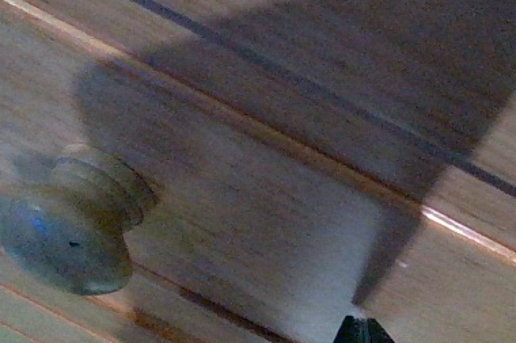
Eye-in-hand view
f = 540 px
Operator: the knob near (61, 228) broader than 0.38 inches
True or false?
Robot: true
